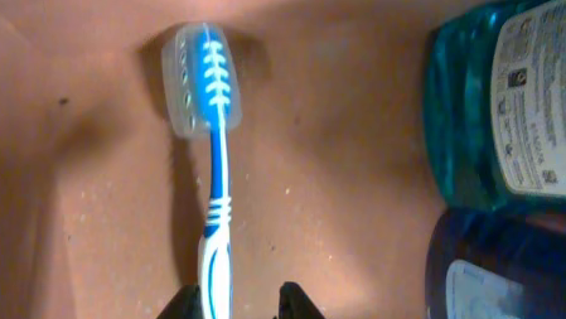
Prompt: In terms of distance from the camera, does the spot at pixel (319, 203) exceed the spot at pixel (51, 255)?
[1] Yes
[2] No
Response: [1]

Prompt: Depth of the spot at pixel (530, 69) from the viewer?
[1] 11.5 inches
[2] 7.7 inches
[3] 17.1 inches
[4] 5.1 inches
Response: [4]

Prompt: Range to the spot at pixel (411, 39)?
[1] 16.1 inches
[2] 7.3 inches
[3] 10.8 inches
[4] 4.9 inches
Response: [2]

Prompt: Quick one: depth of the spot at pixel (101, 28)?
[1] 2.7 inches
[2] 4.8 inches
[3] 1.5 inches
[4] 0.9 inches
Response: [2]

